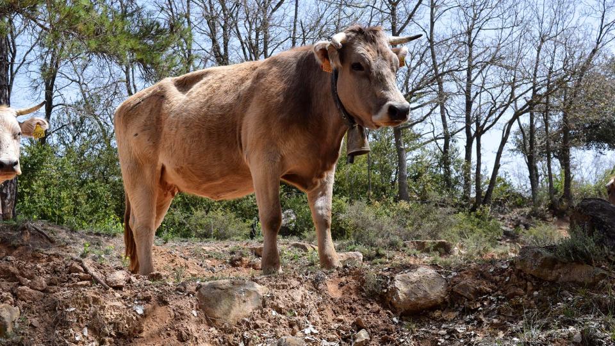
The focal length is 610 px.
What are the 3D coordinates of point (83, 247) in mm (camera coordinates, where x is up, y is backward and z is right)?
(-1247, -10266, -3774)

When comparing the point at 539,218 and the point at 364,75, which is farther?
the point at 539,218

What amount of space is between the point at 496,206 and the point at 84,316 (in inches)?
745

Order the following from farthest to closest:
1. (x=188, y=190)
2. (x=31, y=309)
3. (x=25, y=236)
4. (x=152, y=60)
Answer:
(x=152, y=60) > (x=25, y=236) > (x=188, y=190) > (x=31, y=309)

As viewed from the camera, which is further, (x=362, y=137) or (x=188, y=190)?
(x=188, y=190)

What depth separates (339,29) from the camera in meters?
18.5

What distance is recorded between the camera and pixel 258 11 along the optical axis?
19406 millimetres

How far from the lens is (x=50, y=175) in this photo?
16234 mm

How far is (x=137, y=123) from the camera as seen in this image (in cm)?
738

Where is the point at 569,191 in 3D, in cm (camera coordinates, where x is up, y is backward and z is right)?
(-62, -2052, 884)

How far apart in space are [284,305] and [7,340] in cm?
213

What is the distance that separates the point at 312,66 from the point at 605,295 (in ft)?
11.0

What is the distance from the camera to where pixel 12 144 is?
8070 millimetres

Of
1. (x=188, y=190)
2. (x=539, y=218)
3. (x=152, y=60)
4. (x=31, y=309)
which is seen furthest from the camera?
(x=539, y=218)

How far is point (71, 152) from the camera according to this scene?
60.2ft

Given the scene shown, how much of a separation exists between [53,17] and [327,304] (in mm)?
8945

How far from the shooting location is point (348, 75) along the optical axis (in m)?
5.68

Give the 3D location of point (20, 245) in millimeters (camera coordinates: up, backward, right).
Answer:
(-1085, -9172, -4318)

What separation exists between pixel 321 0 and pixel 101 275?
1491cm

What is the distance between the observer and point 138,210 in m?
7.16

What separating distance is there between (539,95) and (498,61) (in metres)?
1.84

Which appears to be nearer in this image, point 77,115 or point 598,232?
point 598,232

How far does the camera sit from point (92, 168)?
1878 centimetres
